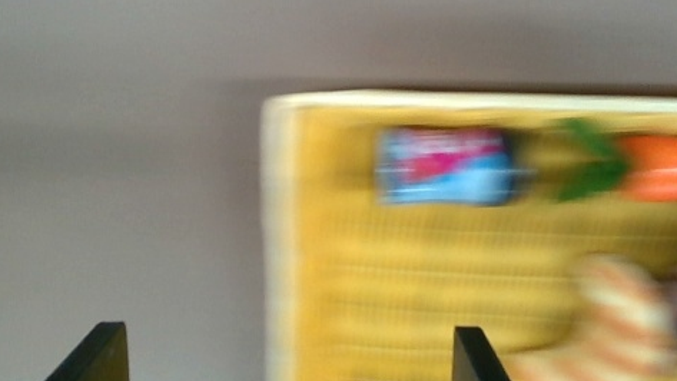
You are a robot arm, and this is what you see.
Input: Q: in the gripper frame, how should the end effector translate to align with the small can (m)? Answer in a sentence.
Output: Lining the jaws up with the small can requires a translation of 0.065m to the right and 0.027m up.
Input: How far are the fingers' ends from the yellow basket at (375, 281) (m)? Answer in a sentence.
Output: The yellow basket is located 0.239m from the end effector's fingertips.
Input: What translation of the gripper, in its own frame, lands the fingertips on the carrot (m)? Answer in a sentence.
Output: In gripper coordinates, the offset from the fingertips to the carrot is 0.210m to the right, 0.023m up and 0.156m forward.
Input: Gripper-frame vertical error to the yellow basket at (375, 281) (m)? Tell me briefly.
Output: You'd move 0.070m down.
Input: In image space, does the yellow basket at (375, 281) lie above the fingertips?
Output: Yes.
